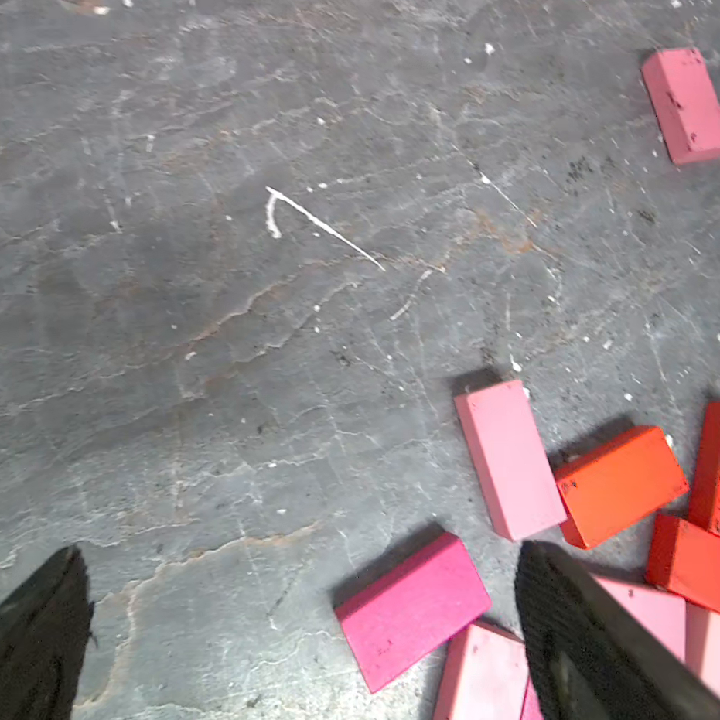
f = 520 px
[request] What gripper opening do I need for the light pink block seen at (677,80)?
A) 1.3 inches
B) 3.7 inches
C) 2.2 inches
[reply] A
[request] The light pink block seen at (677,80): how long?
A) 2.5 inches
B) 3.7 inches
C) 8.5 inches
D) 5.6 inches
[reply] A
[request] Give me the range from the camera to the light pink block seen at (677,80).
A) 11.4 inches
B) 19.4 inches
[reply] A
